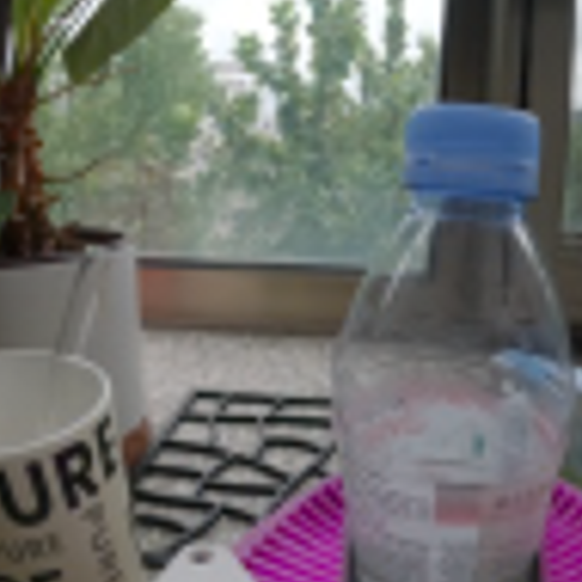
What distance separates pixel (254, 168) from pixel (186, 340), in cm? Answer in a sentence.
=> That's roughly 23 cm.
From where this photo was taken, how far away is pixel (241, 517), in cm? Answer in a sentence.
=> It's 30 cm away.
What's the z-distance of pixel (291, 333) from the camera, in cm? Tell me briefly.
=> Somewhere near 68 cm.
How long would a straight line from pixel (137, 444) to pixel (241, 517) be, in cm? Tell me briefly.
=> Somewhere around 10 cm.
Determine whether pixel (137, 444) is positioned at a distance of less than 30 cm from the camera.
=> no
